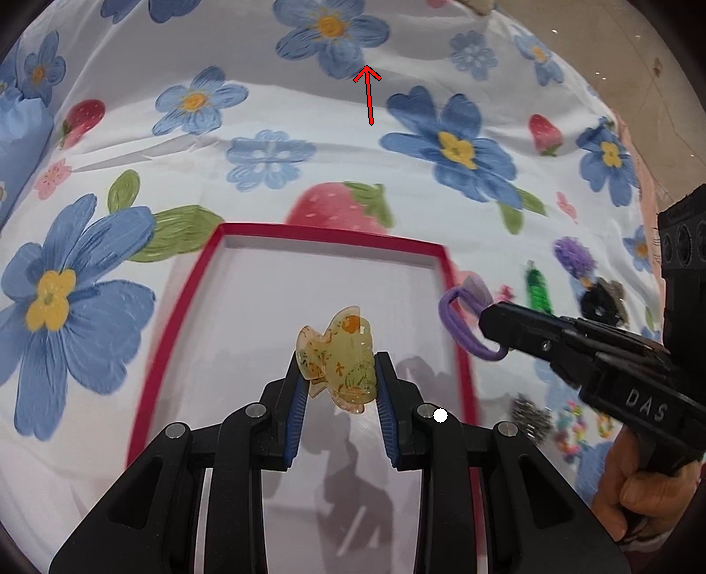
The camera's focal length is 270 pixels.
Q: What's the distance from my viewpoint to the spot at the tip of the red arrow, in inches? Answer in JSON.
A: {"estimate_in": 12.4}
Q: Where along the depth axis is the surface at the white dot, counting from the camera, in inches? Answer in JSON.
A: {"estimate_in": 2.9}
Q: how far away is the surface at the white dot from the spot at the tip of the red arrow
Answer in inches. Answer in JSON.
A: {"estimate_in": 17.9}
